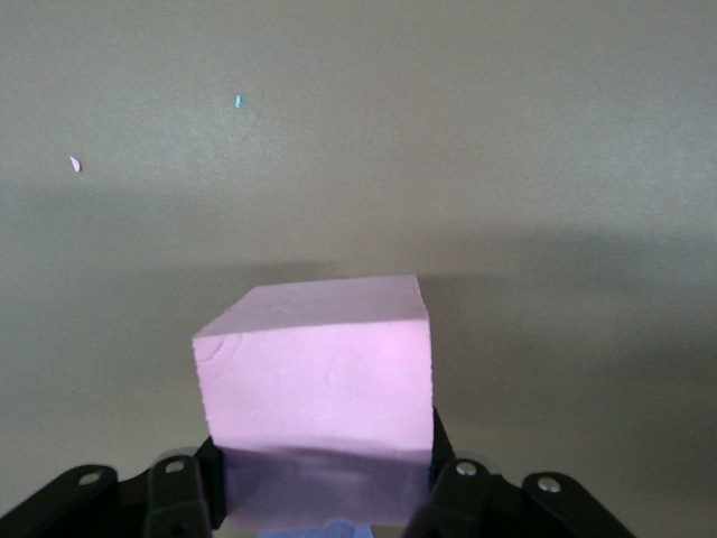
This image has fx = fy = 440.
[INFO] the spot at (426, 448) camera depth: 12.1 cm.
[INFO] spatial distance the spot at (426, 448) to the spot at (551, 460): 17.3 cm.
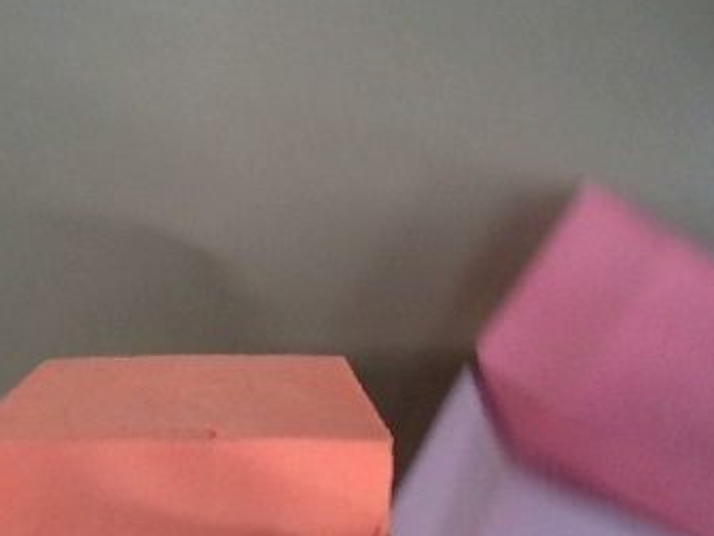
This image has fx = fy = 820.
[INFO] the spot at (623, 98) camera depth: 23.7 cm.
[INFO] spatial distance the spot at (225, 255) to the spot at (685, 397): 12.6 cm.
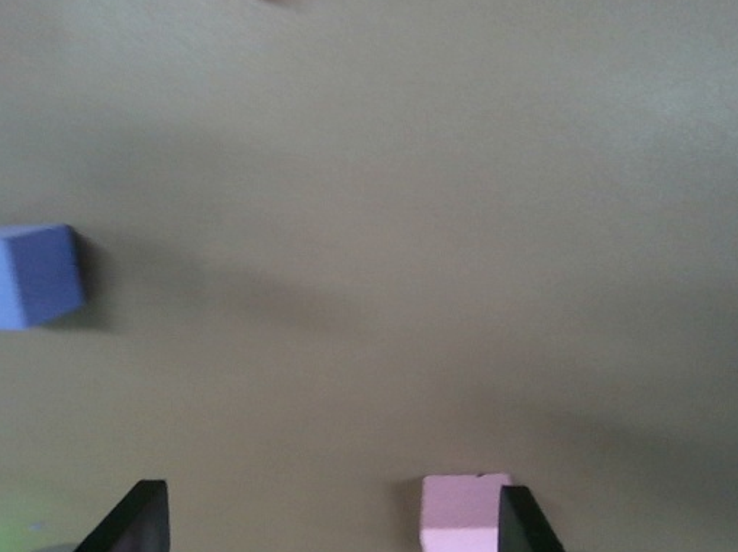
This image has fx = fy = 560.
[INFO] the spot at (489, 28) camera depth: 32.9 cm.
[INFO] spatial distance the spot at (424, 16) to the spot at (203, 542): 41.5 cm.
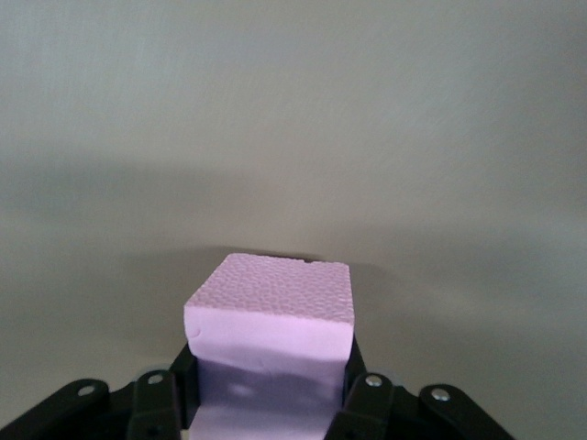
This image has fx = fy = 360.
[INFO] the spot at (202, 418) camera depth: 13.1 cm.
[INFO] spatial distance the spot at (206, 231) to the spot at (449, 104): 14.6 cm.
